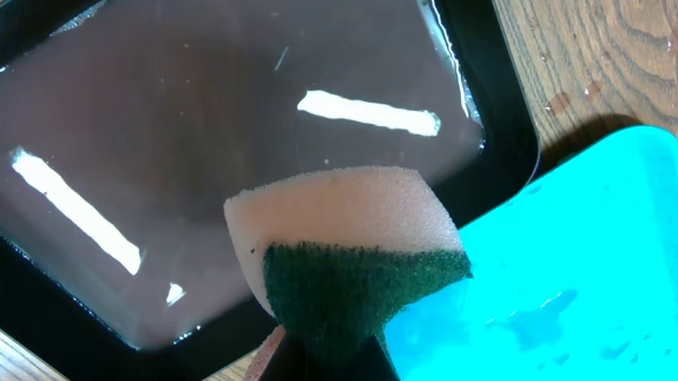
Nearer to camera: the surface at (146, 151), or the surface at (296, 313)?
the surface at (296, 313)
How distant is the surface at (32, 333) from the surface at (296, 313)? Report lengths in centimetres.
18.5 cm
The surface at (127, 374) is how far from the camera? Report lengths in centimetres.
22.1 cm
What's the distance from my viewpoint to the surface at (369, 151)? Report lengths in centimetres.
22.0 cm
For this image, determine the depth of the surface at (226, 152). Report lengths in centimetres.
20.4 cm
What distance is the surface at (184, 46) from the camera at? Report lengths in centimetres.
18.1 cm
